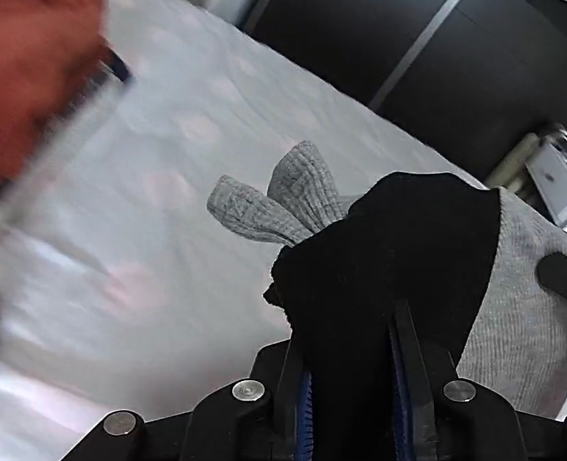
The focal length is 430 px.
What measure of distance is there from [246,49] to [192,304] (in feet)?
2.206

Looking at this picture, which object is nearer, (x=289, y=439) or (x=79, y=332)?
(x=289, y=439)

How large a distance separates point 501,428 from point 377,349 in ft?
0.127

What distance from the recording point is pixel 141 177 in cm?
54.2

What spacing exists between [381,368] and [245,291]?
0.400 m

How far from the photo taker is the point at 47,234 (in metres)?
0.433

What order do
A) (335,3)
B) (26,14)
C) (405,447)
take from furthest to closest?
(335,3) > (26,14) > (405,447)

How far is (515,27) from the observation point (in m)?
1.666

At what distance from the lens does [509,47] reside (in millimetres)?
1737

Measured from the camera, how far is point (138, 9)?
870 mm

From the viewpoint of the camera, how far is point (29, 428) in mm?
303

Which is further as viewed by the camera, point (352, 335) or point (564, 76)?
point (564, 76)

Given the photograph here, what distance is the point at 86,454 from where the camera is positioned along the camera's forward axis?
0.202 feet

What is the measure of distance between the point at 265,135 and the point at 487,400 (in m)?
0.673

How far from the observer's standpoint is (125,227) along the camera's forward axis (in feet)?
1.578

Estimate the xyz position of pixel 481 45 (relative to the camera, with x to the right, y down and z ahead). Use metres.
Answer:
(0.944, -0.902, 1.752)

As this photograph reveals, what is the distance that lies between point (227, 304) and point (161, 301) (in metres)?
0.075

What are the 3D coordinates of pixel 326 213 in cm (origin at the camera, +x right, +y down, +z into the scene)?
(1.4, -0.5, 13.7)

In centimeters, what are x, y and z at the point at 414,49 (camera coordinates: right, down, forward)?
(60.5, -85.9, 181.4)

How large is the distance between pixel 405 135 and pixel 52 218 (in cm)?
73.1

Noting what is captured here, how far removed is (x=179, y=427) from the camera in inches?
2.90

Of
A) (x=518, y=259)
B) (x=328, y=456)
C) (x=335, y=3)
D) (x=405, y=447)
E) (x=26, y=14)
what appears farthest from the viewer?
(x=335, y=3)

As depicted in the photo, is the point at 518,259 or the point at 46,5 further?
the point at 46,5
